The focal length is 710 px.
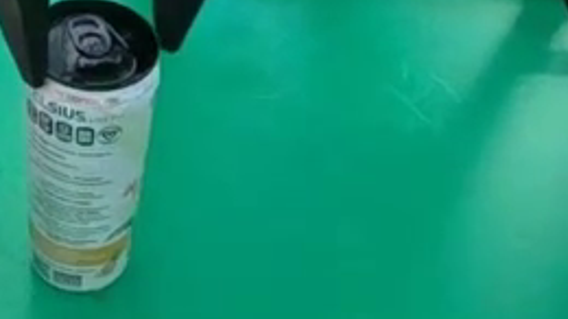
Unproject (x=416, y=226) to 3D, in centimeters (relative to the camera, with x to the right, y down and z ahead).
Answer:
(8.4, 4.5, 48.0)

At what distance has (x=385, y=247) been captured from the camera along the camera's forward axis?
0.461m

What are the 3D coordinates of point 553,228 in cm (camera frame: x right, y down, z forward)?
(18.2, 4.9, 51.4)

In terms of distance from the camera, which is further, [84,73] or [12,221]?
[12,221]

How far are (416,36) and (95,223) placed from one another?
0.374 metres

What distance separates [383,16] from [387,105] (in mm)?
111

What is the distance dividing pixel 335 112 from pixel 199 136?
0.353 feet

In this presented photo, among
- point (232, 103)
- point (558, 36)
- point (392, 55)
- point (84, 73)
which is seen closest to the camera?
point (84, 73)

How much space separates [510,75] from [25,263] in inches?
16.64

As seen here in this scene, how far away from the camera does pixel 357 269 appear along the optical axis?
44.2 cm

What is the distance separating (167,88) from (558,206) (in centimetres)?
28.7

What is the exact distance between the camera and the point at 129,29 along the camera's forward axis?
0.311m

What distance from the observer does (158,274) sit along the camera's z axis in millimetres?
401

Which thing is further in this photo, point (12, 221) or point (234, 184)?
point (234, 184)

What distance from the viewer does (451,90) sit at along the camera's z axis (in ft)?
1.930

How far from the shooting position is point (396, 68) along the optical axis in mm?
591

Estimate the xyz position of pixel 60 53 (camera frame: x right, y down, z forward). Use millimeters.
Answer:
(-92, -44, 289)

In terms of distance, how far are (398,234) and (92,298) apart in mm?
203

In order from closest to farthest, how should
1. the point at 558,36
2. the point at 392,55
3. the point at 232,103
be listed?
the point at 232,103 → the point at 392,55 → the point at 558,36

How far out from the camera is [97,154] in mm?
305

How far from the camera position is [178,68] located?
52.5cm

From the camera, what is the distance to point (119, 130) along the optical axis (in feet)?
0.989

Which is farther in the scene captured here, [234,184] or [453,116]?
[453,116]
